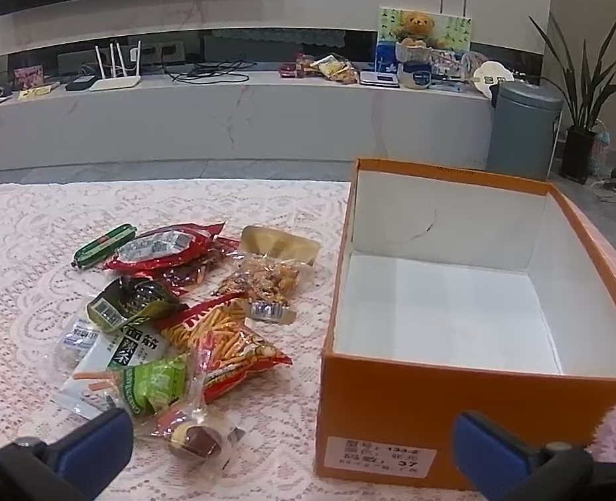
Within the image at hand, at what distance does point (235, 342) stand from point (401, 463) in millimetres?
158

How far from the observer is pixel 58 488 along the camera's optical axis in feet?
0.221

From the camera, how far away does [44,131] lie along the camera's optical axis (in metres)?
1.850

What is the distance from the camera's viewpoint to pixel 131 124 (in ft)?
6.047

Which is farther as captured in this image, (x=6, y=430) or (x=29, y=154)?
(x=29, y=154)

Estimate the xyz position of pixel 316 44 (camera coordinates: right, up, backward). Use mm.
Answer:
(38, 867, -1976)

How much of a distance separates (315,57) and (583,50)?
3.821ft

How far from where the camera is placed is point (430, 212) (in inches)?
20.31

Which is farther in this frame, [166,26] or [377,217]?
[166,26]

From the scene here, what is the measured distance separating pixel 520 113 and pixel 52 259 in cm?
153.3

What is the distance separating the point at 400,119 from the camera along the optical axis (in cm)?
180.5

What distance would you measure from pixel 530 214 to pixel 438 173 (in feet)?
0.360

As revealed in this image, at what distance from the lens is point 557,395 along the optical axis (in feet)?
0.818

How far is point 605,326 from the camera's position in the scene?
1.085 ft

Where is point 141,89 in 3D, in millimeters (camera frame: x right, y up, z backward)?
(-626, 624, -1767)

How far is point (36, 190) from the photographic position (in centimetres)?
72.0

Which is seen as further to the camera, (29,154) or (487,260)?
(29,154)

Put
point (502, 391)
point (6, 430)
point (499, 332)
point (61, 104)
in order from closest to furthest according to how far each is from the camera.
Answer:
point (502, 391)
point (6, 430)
point (499, 332)
point (61, 104)

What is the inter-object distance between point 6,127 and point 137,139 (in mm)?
630

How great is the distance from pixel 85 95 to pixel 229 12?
65.9 centimetres

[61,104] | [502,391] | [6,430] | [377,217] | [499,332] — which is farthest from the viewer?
[61,104]

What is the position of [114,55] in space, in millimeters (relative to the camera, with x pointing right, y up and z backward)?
(-801, 834, -1881)

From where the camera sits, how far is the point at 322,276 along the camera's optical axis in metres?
0.524
